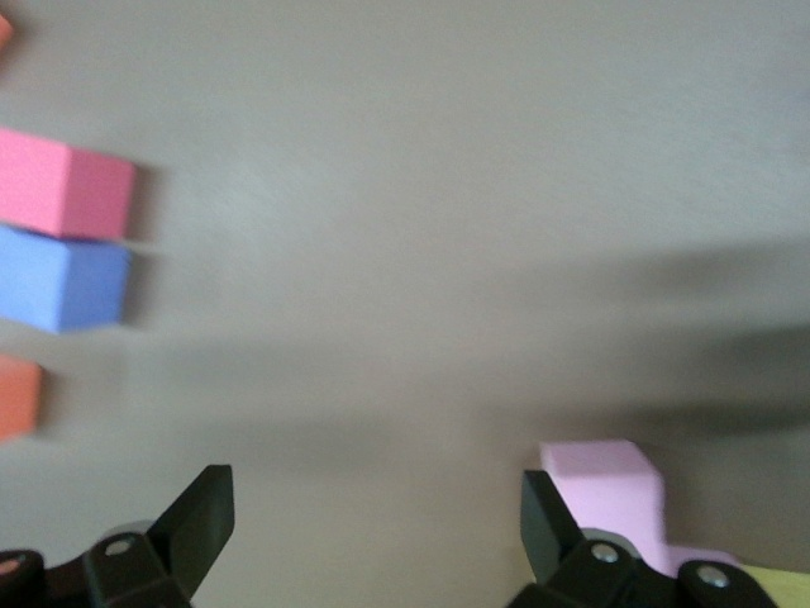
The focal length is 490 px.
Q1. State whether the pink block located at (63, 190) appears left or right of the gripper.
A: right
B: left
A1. B

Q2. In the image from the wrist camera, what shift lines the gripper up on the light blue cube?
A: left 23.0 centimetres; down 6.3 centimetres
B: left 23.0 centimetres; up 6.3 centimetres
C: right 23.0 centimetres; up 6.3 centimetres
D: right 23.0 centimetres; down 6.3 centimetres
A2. B

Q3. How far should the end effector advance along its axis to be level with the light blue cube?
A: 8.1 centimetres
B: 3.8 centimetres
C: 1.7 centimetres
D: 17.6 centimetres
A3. D

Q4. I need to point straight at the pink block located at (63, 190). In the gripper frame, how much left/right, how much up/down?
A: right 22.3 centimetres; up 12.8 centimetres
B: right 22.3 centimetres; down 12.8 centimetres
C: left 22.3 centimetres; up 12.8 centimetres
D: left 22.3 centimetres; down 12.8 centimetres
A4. C

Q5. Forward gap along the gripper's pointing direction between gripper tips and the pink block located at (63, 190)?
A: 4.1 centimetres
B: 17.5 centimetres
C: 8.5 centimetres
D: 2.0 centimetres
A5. B

